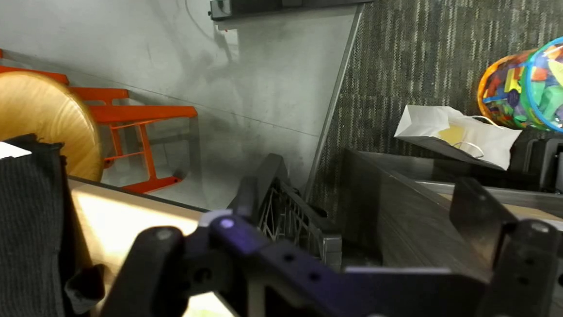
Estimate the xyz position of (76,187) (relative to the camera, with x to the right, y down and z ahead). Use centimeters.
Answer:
(-23.8, 3.4, 42.1)

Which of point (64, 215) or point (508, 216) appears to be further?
point (64, 215)

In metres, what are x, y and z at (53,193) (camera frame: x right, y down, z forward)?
(-0.251, 0.039, 0.400)

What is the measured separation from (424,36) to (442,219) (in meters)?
1.118

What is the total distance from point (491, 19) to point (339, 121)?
70.0cm

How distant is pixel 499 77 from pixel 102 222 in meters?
1.361

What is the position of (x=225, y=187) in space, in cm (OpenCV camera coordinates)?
(-22.7, 11.8, 145.0)

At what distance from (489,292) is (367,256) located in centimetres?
63.6

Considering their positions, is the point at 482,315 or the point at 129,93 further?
the point at 129,93

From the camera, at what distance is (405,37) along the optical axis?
1.357m

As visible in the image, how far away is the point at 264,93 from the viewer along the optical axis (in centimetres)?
140.8

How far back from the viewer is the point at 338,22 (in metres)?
1.364

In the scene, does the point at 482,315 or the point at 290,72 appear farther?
the point at 290,72

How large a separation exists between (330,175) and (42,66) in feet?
3.987

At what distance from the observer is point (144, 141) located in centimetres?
129.3

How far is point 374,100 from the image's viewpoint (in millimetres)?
1390

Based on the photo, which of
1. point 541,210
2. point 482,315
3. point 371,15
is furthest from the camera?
point 371,15

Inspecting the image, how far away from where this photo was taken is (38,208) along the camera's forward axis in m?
0.402

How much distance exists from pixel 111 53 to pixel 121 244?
1.223 metres

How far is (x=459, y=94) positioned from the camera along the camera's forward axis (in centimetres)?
138.4

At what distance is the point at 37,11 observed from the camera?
1.407m

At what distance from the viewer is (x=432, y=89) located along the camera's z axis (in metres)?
1.382

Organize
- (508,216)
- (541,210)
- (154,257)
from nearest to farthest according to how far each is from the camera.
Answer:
(154,257)
(508,216)
(541,210)
